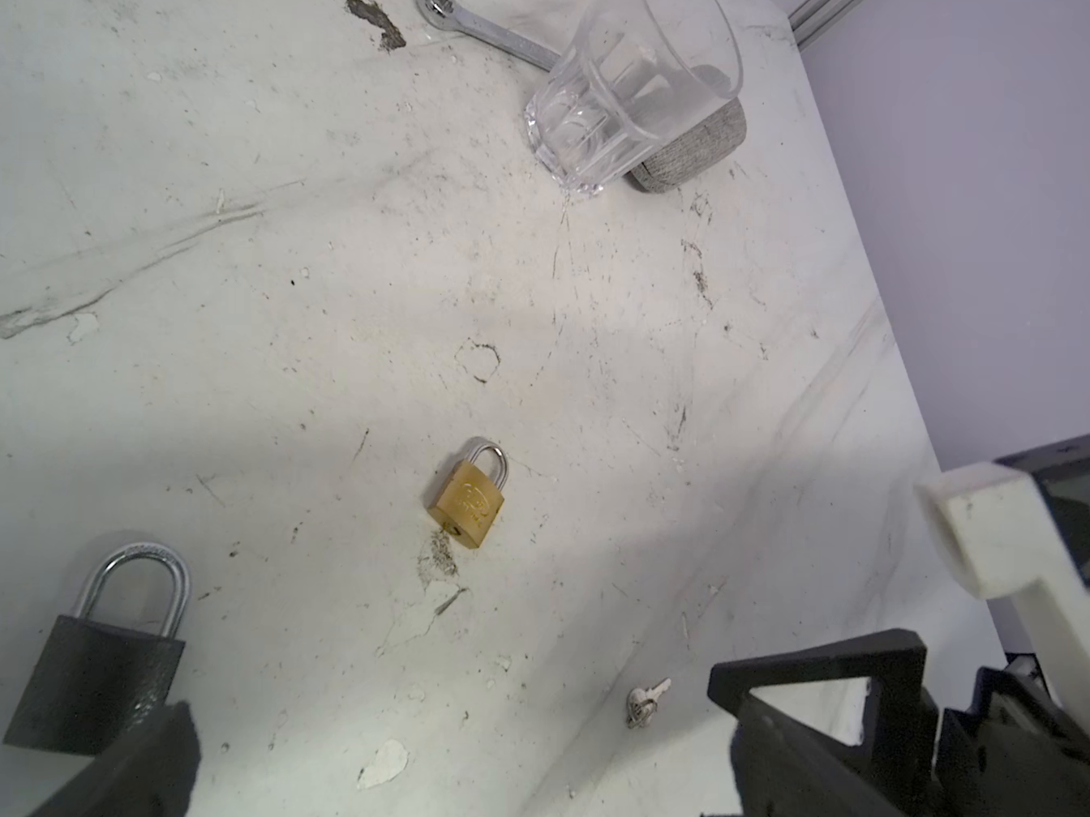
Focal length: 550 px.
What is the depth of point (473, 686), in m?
0.209
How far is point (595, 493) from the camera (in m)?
0.273
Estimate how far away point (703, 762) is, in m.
0.265
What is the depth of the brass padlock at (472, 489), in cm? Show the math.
Real span ≈ 2.4 cm
Endpoints: (450, 476), (500, 507)
Span in pixels = √((500 − 450)² + (507 − 476)²) = 59 px
Depth = focal length × real span / span in pixels = 550 × 2.4 / 59 = 22.4 cm
